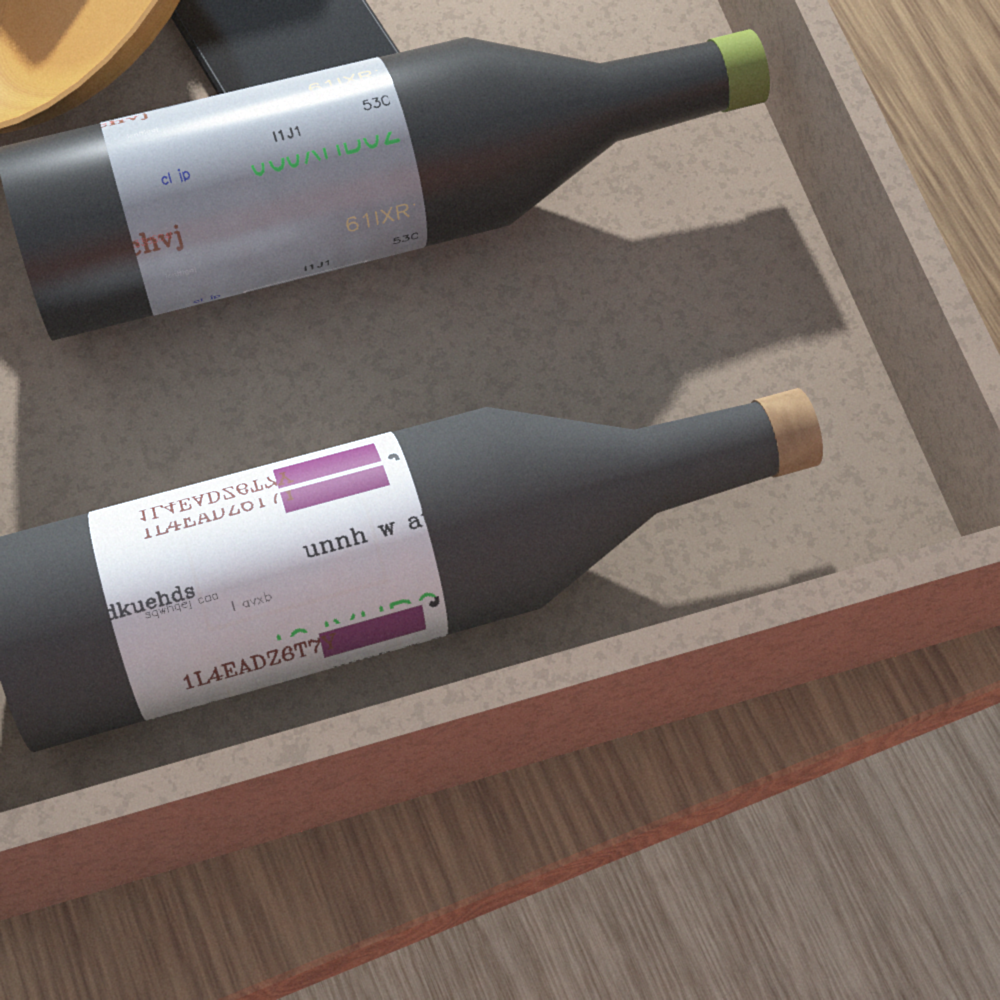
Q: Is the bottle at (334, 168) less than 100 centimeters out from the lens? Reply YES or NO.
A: YES.
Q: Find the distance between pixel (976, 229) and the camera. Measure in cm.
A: Roughly 78.6 centimeters.
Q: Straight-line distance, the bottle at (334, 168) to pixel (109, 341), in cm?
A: Roughly 12.4 centimeters.
